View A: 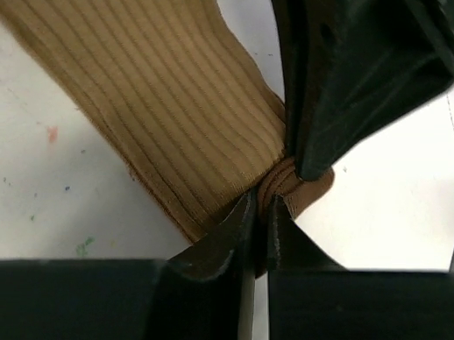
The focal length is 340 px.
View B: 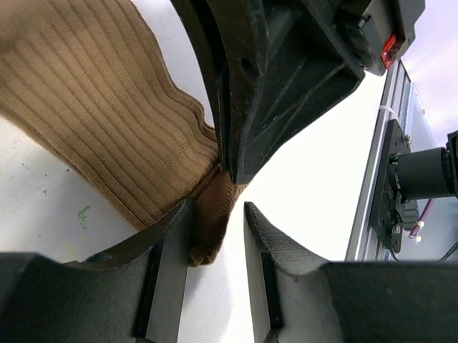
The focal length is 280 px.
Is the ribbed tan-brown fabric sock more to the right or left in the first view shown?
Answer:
left
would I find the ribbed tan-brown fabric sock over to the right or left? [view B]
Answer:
left
